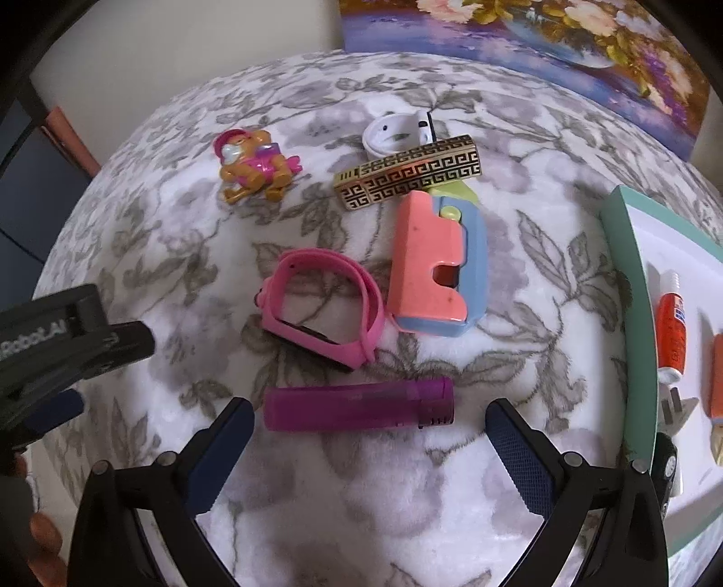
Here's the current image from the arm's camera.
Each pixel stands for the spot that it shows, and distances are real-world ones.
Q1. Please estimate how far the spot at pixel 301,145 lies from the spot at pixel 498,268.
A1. 17.3 centimeters

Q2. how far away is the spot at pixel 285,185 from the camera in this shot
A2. 16.8 centimeters

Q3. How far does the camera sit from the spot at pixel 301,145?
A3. 18.5 centimeters

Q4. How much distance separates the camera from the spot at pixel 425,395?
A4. 10.5 centimeters

